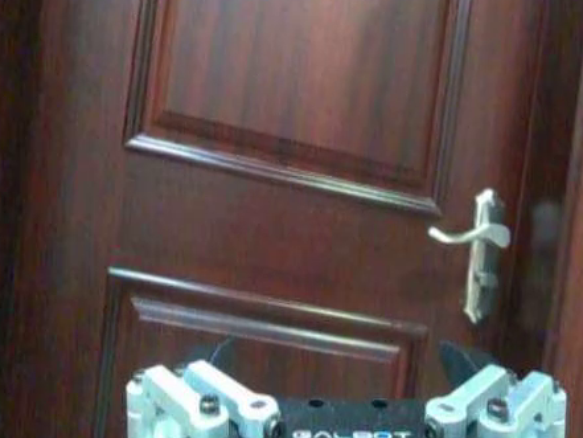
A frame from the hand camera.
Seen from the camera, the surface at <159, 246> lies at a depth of 59.6 centimeters.
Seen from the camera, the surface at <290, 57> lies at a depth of 58.8 centimeters.
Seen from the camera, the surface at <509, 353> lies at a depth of 59.7 centimeters.
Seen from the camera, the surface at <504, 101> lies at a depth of 60.9 centimeters.
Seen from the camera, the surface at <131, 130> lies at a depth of 58.0 centimeters.
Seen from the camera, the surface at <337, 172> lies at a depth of 60.6 centimeters.
